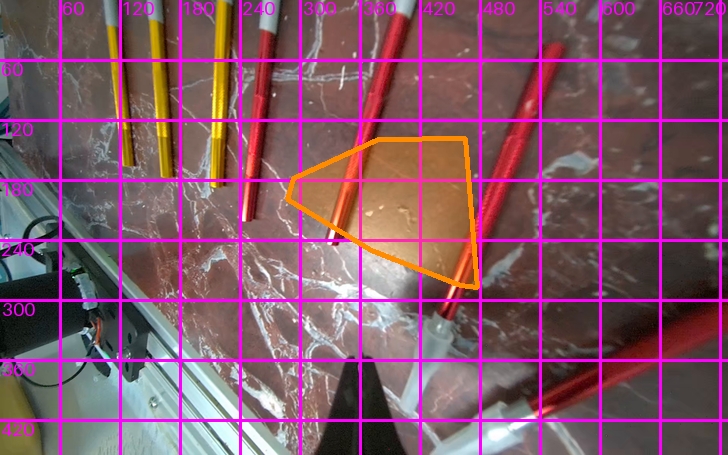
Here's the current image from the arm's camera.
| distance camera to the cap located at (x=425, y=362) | 0.112m. |
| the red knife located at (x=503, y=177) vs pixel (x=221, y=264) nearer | The red knife located at (x=503, y=177). |
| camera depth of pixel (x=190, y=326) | 0.208m. |
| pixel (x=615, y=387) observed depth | 0.089m. |
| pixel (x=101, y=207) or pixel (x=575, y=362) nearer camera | Pixel (x=575, y=362). |
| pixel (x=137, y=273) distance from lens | 0.235m. |
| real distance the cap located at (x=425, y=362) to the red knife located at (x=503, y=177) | 0.078m. |
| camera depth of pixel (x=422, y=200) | 0.109m. |
